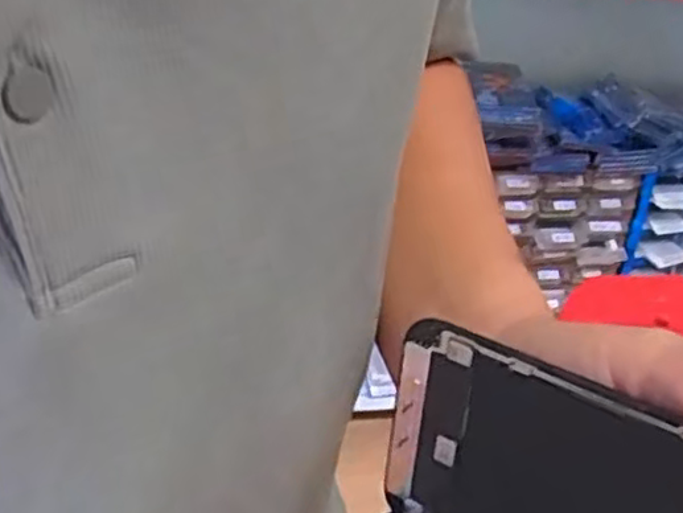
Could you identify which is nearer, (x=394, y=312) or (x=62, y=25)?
(x=62, y=25)

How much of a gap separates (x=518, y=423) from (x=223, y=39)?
13.0 centimetres

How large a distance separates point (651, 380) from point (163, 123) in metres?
0.143

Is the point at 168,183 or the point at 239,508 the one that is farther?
the point at 239,508

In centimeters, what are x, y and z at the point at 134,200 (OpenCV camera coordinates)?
(-4.9, -1.4, 20.6)

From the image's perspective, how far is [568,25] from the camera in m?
1.699

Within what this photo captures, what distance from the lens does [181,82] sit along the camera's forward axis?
202 mm

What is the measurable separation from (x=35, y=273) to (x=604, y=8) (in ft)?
5.484

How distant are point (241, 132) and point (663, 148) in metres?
1.436

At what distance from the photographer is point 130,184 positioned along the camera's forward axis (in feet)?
0.669

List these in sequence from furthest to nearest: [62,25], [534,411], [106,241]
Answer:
[534,411] > [106,241] > [62,25]

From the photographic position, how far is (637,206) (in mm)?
1598

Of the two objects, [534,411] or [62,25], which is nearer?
[62,25]

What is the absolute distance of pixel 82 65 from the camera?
18.6cm

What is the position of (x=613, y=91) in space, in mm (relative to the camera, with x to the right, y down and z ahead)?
(532, -321, 1535)

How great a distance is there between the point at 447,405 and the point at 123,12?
0.440 feet

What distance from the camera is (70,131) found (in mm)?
189

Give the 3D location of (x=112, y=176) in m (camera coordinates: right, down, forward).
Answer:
(-0.053, -0.019, 0.200)

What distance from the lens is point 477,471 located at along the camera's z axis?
245 millimetres

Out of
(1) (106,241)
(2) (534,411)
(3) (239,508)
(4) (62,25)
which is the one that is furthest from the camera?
(3) (239,508)

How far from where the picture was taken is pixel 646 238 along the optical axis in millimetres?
1635

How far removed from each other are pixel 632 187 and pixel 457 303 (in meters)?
1.389

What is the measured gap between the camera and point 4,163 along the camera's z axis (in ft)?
0.593
